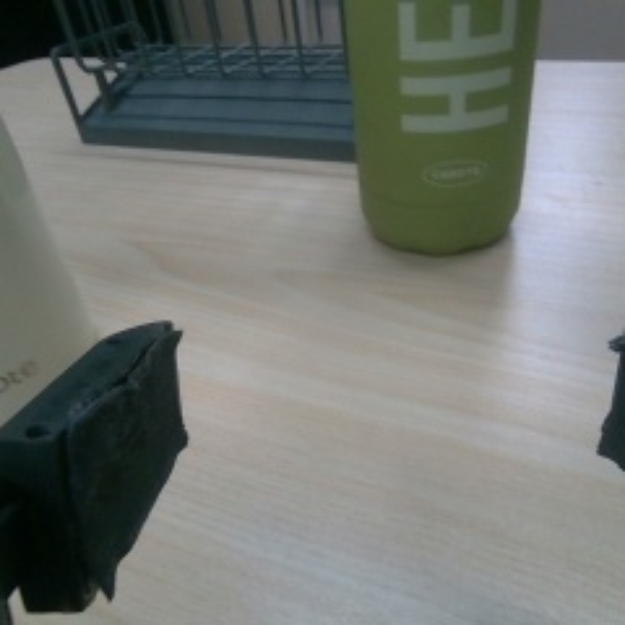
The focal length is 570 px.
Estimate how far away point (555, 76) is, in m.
0.426
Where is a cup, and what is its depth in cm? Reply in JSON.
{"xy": [441, 53], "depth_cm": 18.9}
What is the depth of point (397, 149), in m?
0.214
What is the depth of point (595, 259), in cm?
23.0
